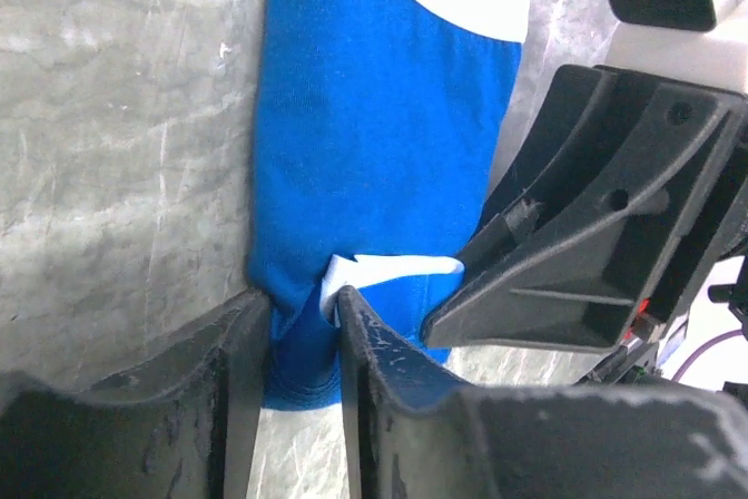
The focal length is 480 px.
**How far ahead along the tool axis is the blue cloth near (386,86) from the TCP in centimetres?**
5.4 cm.

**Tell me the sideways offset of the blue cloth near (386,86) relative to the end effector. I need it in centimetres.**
Right 2.8 cm.

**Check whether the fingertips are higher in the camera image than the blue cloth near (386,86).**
No.

